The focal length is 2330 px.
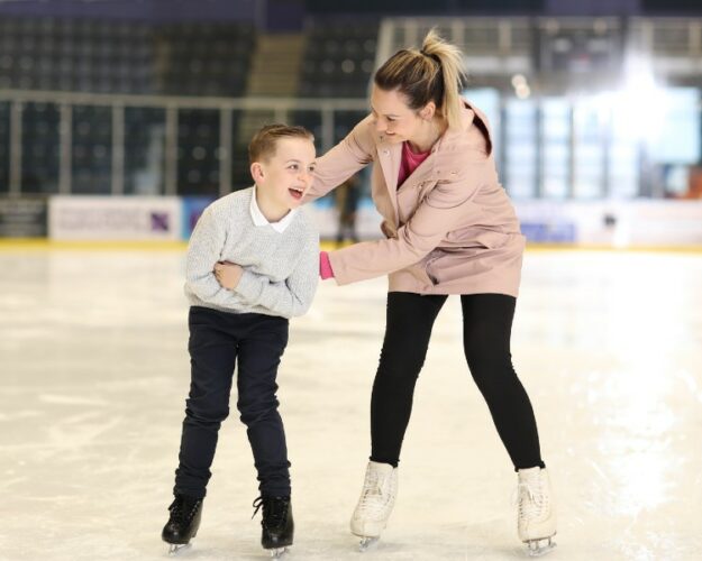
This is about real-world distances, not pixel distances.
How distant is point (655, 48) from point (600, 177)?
4517mm

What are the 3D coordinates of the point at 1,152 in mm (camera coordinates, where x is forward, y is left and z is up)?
(34714, 5197, 1913)

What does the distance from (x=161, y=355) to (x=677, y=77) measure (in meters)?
27.2

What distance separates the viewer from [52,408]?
866 centimetres

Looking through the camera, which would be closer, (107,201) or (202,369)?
(202,369)

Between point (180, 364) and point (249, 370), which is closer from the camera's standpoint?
point (249, 370)

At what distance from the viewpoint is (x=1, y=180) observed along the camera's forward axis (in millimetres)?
34592

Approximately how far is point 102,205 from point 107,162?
1390mm

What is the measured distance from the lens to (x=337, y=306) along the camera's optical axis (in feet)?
55.5

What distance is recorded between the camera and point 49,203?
34.2m

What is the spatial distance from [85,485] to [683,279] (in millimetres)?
16607

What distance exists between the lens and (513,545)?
540 centimetres

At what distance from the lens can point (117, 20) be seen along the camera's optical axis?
1702 inches

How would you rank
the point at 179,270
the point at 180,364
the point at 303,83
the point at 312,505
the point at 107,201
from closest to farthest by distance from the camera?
the point at 312,505 < the point at 180,364 < the point at 179,270 < the point at 107,201 < the point at 303,83

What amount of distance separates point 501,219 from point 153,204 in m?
29.4

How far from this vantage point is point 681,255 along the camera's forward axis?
105 feet

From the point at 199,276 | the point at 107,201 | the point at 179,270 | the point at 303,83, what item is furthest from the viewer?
the point at 303,83

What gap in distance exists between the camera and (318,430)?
314 inches

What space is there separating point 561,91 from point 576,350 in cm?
2519

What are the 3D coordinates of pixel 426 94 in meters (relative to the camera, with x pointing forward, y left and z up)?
(5.07, -0.16, 0.40)

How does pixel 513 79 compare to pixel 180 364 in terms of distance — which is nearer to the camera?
pixel 180 364

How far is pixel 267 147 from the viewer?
4.95m

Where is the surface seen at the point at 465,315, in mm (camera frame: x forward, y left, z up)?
(5472, -269, -83)
